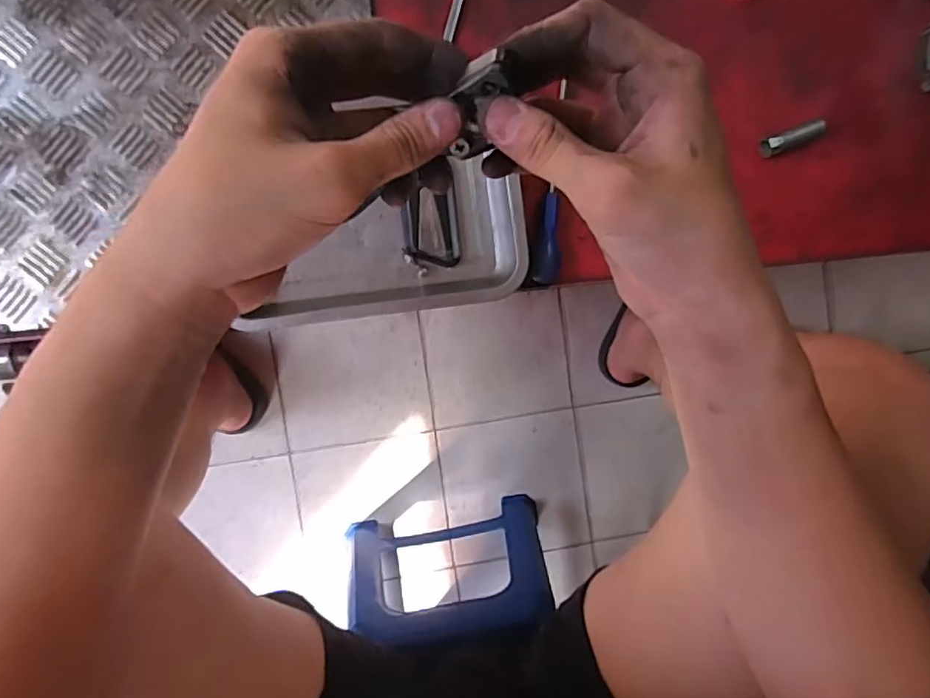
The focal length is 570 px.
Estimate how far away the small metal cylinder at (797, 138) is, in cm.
62.9
